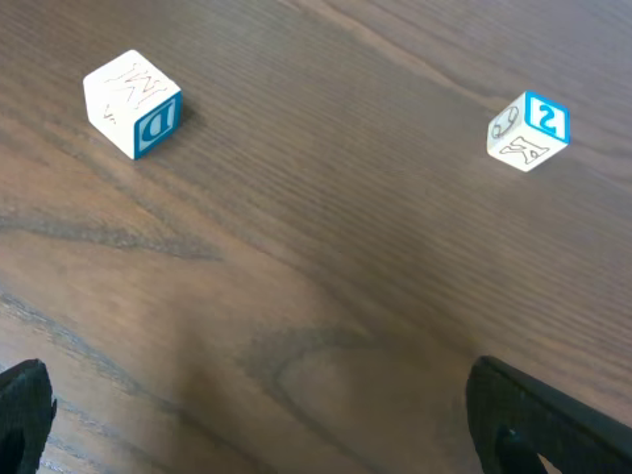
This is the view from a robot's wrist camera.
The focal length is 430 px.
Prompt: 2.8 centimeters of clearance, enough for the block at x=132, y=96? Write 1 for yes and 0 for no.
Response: 0

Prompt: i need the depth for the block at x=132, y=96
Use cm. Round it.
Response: around 18 centimeters

